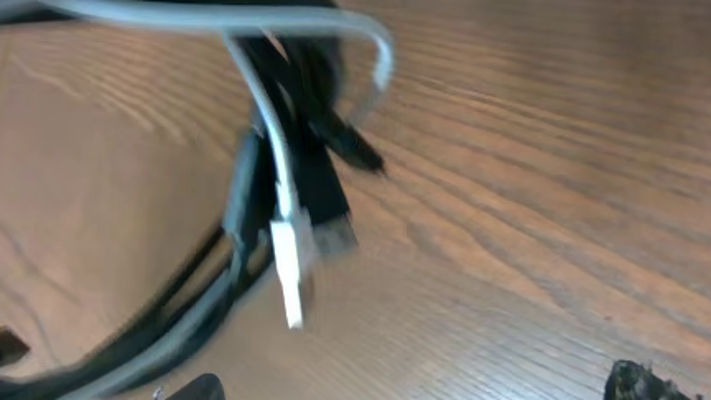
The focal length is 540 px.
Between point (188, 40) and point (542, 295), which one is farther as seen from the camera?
point (188, 40)

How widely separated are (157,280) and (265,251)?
34.9cm

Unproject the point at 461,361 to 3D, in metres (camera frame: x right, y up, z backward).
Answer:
(0.055, -0.083, -0.267)

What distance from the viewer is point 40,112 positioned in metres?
0.683

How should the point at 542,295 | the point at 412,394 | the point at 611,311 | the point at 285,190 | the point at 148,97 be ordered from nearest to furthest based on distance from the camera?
1. the point at 285,190
2. the point at 611,311
3. the point at 542,295
4. the point at 412,394
5. the point at 148,97

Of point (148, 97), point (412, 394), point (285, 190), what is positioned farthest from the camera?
point (148, 97)

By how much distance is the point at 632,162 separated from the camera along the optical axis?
0.770ft

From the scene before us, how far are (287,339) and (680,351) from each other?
0.230 meters

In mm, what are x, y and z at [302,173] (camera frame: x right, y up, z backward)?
(-13, 6, -133)

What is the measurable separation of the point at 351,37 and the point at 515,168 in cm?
16.0

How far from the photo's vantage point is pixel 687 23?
0.763 feet

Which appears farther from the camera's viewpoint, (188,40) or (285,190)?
(188,40)

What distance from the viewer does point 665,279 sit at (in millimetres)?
216

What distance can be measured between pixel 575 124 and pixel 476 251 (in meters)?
0.080

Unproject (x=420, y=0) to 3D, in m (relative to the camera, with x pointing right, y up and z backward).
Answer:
(0.041, 0.123, -0.337)

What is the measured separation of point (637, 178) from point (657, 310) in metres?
0.059

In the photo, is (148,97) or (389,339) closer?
(389,339)

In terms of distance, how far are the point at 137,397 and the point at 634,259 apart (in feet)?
1.293

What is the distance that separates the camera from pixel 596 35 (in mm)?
259

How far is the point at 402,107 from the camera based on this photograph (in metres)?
0.327

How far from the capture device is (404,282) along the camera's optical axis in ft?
0.985

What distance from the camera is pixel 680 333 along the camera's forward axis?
0.681ft

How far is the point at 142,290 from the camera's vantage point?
46.8 centimetres
